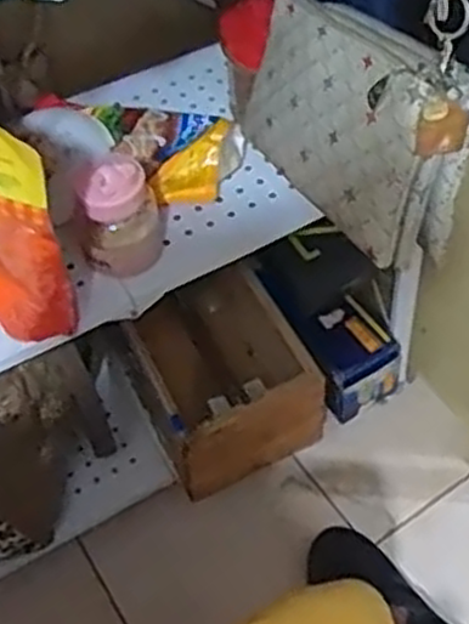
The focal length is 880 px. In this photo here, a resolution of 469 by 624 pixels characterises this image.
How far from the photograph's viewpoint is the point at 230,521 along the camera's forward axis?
48.14 inches

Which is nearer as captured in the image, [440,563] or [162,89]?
[162,89]

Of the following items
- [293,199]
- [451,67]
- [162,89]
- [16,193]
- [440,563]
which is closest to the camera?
[451,67]

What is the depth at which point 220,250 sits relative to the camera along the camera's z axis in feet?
2.929

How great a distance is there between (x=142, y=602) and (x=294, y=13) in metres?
0.820

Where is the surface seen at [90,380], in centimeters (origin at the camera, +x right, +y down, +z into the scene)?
(-18.8, 8.7, 116.6)

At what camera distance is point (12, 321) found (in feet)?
2.643

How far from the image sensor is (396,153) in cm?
54.9

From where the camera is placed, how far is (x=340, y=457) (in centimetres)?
126.3

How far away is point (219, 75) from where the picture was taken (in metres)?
1.045

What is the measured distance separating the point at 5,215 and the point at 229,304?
58.4cm

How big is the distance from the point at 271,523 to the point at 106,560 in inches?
8.75

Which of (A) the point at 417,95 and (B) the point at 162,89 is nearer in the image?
(A) the point at 417,95

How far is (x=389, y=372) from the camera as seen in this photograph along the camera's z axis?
3.686ft

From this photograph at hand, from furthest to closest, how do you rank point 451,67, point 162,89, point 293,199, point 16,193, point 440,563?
point 440,563 → point 162,89 → point 293,199 → point 16,193 → point 451,67

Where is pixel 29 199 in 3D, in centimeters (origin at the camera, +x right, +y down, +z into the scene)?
(-15.7, -8.7, 66.5)

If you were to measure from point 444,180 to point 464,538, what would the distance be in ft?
2.425

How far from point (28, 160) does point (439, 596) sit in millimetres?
787

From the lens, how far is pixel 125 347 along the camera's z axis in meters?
1.211

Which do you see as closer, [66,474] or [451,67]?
[451,67]

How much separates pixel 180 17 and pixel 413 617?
757 mm

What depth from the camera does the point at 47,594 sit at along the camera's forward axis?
1.187m

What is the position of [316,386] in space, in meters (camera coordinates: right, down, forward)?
(0.094, 0.083, 1.027)
